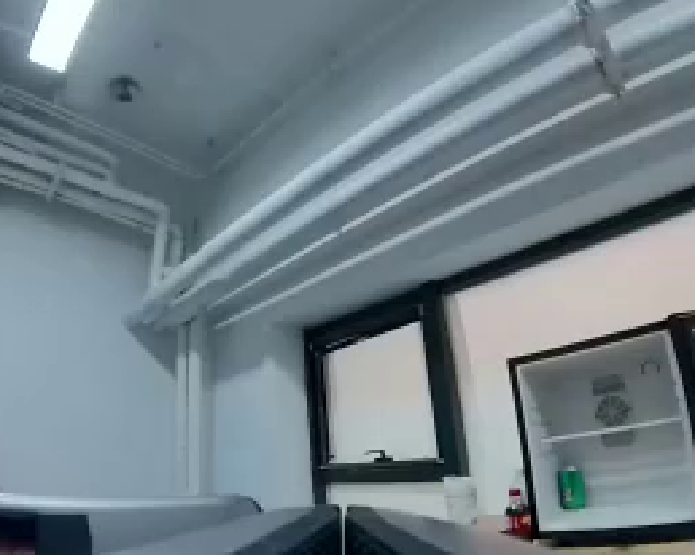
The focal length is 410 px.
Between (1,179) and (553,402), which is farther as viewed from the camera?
(1,179)

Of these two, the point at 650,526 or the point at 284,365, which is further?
the point at 284,365

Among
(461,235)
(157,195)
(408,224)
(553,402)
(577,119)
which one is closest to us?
(553,402)

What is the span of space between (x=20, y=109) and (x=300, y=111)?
1854 mm

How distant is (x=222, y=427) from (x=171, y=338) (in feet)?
2.539

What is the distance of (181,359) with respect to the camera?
261.9 cm

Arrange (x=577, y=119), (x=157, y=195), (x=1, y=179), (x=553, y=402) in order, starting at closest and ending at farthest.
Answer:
(x=553, y=402), (x=577, y=119), (x=1, y=179), (x=157, y=195)

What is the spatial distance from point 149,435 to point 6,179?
73.68 inches

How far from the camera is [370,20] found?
2135mm

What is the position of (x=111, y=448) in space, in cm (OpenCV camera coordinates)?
(-144.4, 102.4, 214.0)

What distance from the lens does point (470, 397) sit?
174.0 cm

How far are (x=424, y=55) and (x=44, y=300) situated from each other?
2560 millimetres

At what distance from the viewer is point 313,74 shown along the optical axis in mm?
2464

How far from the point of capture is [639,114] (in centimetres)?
120.6

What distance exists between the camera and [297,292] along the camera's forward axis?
223.1 centimetres

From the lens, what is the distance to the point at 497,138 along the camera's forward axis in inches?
52.28

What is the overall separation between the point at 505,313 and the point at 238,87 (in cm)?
216.0

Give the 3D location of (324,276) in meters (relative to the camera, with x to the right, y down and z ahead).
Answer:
(-0.121, -0.009, 2.131)

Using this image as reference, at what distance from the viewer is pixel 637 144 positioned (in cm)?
120.3

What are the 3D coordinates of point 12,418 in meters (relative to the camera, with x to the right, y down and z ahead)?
(-1.849, 0.745, 1.772)

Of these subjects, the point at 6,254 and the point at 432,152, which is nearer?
the point at 432,152

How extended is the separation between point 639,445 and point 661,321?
1.192ft

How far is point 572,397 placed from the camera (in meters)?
1.020
